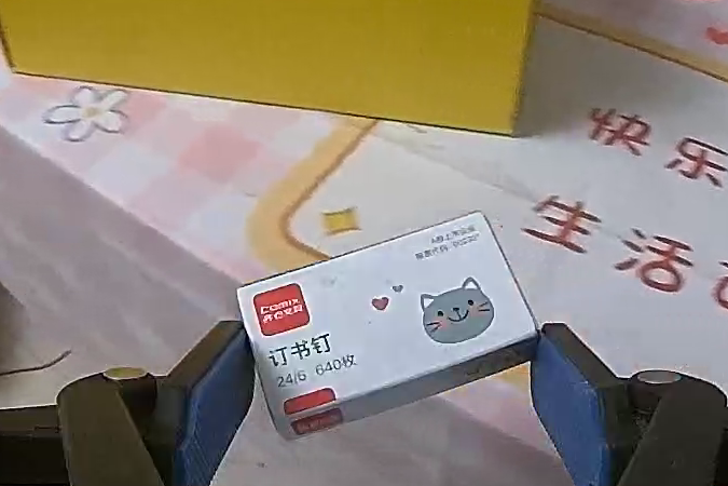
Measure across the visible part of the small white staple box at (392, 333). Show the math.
True size ≈ 3.0 cm
Endpoints: (365, 248), (414, 401)
Size in pixels = √((414 - 365)² + (401 - 248)²) = 161 px
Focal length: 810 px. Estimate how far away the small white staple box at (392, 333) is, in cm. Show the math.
Depth = focal length · true size / size in pixels = 810 · 3.0 / 161 = 15.1 cm
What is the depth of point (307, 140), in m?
0.331
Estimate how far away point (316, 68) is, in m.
0.327
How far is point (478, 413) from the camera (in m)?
0.240
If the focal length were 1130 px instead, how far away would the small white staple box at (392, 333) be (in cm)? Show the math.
Depth = focal length · true size / size in pixels = 1130 · 3.0 / 161 = 21.1 cm
